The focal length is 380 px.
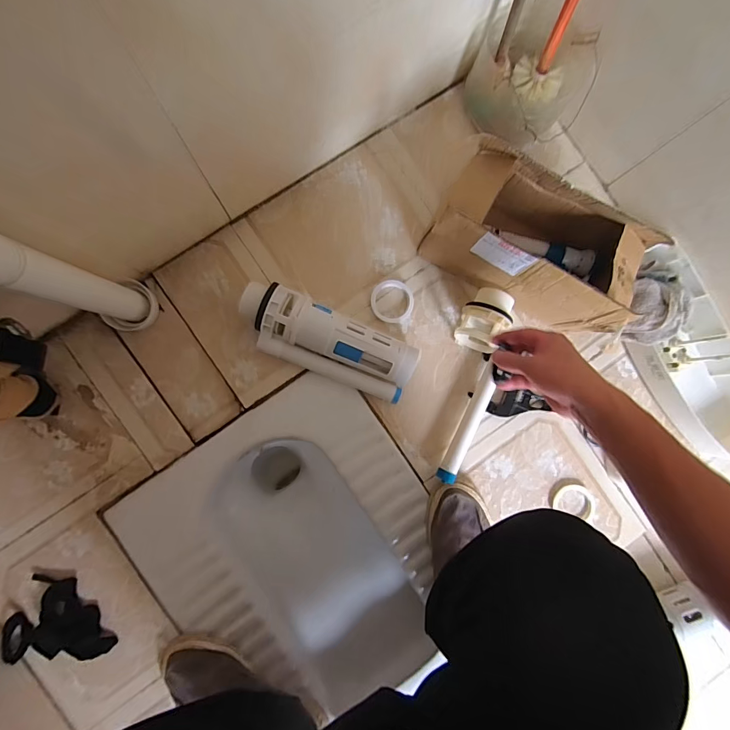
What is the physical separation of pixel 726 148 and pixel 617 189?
173 mm

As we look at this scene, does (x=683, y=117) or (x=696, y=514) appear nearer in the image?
(x=696, y=514)

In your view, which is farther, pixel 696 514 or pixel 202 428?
pixel 202 428

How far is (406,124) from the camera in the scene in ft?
2.21

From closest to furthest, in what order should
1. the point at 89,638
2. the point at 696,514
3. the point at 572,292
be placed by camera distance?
the point at 696,514, the point at 572,292, the point at 89,638

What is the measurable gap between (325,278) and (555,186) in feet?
1.20

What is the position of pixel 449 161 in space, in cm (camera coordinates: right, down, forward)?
(14.7, -35.4, 66.9)

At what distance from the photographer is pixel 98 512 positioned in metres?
0.60

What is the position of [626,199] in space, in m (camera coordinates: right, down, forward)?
(0.463, -0.293, 0.682)

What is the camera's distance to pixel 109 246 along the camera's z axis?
51.8 cm

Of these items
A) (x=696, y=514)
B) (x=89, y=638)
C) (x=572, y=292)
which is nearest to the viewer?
(x=696, y=514)

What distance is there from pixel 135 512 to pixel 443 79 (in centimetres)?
87.4

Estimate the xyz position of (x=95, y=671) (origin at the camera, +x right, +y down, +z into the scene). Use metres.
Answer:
(-0.410, 0.466, 0.586)

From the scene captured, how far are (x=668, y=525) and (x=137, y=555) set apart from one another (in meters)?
0.70

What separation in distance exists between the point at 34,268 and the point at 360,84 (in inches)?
17.99

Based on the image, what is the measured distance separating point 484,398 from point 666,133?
471 mm

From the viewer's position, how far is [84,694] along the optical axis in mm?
576

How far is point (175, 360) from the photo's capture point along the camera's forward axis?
617 millimetres

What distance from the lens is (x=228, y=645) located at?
0.60 metres

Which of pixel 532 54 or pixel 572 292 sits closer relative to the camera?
pixel 572 292

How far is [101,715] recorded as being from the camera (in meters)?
0.57

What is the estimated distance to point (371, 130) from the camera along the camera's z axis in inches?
25.96

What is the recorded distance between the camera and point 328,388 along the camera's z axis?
64.4 cm
